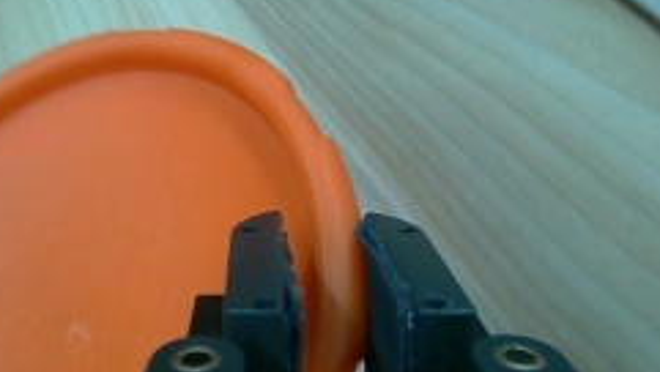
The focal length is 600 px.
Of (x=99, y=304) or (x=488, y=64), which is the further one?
(x=488, y=64)

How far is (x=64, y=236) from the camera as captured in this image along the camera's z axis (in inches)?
5.52

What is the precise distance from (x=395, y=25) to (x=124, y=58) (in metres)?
0.080

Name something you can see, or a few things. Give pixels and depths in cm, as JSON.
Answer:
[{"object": "plate", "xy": [36, 304], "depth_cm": 13.0}]

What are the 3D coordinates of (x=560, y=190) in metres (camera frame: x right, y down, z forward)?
(0.054, 0.001, 0.146)

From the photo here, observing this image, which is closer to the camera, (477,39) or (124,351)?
(124,351)

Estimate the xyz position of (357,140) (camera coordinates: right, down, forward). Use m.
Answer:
(0.007, -0.012, 0.162)

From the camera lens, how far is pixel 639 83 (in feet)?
0.525

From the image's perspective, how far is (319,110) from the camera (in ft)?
0.557

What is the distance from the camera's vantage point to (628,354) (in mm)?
123

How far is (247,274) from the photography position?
8.1 cm

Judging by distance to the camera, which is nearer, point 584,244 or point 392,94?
point 584,244

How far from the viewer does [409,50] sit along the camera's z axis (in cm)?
17.8

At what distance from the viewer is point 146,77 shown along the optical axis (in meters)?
0.159

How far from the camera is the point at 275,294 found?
7.6 cm

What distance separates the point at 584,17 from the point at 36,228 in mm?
159

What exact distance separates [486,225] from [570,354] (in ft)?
0.111

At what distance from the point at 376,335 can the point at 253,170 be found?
0.054 meters
